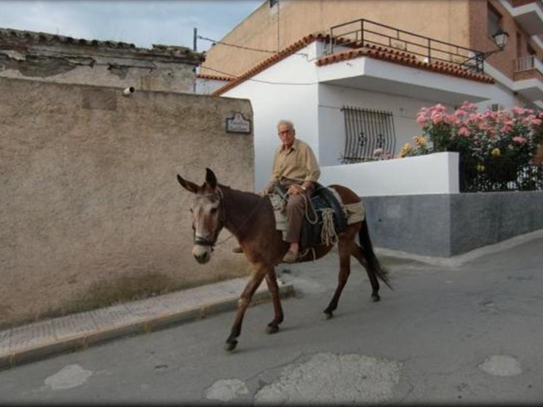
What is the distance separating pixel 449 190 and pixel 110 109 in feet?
18.6

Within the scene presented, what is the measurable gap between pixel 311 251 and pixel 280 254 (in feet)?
1.56

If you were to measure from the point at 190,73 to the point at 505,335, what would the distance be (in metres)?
7.54

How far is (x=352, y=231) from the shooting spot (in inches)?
206

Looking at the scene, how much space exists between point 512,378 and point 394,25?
14.0 metres

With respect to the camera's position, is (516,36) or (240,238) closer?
(240,238)

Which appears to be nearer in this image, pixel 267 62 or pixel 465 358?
pixel 465 358

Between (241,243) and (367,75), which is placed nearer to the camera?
(241,243)

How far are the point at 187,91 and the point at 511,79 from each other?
13141mm

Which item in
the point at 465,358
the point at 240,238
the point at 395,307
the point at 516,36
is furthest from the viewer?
the point at 516,36

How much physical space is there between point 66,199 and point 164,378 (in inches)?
116

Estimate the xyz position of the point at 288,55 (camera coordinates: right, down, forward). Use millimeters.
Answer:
(435, -3797, 10334)

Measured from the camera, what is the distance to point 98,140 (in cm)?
550

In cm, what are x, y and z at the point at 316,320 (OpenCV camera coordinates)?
(52, 137, 474)

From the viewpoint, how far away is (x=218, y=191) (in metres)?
3.90

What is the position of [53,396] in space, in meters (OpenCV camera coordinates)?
(-1.83, 1.62, 3.39)

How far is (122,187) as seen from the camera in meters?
5.64

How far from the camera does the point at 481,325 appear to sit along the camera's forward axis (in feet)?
13.6

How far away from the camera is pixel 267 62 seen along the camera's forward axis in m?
10.9

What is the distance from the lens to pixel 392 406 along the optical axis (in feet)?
9.37

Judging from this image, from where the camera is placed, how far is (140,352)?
4.16 m

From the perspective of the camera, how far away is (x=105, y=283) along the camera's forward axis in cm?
551

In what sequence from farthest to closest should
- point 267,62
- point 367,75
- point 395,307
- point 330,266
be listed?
point 267,62 > point 367,75 > point 330,266 > point 395,307
